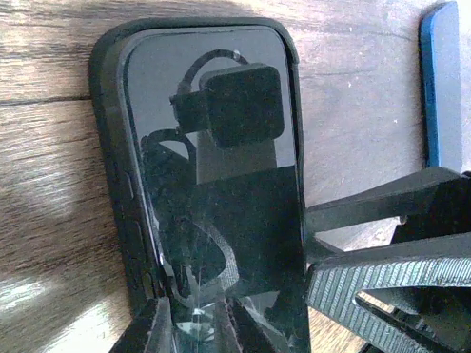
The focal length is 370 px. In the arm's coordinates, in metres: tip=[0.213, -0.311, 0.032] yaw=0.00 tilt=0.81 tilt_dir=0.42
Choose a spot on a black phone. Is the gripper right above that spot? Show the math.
Black phone: pixel (196, 95)
Where the gripper would land: (172, 309)
Offset right in the picture ≈ 0.010 m
Offset up in the picture ≈ 0.057 m
Picture right, in the arm's axes = (cos(yaw), sin(yaw)) = (cos(0.00), sin(0.00)) = (1.000, 0.000)
Picture up, in the arm's axes = (-sin(yaw), cos(yaw)) = (0.000, 1.000)
Move = offset right × picture right + offset up × picture up = 0.010 × (1.000, 0.000) + 0.057 × (0.000, 1.000) = (0.010, 0.057) m
New position = tip + move = (0.213, -0.311) + (0.010, 0.057) = (0.223, -0.254) m
Length of the move = √(0.010² + 0.057²) = 0.058 m
Lined up (within 0.02 m)? 0.058 ≥ 0.02, so no
